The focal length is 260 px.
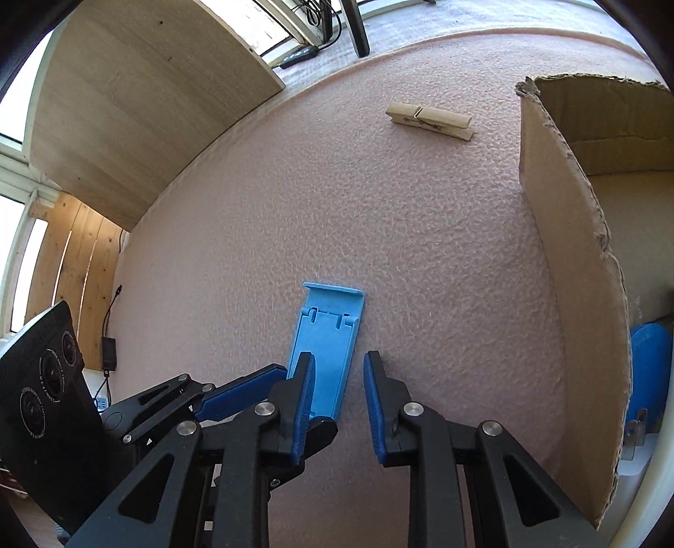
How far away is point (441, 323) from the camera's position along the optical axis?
0.371ft

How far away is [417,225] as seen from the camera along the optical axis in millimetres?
129

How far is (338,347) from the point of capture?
0.134 m

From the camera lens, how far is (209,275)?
0.724 feet

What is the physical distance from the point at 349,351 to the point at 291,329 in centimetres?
4.4

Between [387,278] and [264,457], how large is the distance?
100 millimetres

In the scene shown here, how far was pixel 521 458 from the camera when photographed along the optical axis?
0.050 meters

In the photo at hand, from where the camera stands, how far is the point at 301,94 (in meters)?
0.221

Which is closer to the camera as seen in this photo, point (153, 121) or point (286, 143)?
point (286, 143)

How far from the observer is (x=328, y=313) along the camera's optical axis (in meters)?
0.141

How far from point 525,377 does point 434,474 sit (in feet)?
0.225

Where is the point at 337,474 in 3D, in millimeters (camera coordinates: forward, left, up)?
(120, 0, -102)

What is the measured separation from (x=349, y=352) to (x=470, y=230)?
8.7cm

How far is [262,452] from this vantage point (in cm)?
6.4

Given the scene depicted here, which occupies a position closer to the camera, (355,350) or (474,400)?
(474,400)

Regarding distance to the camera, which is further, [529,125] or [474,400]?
[474,400]

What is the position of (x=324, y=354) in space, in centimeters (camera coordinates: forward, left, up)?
(13.7, 0.8, -3.3)
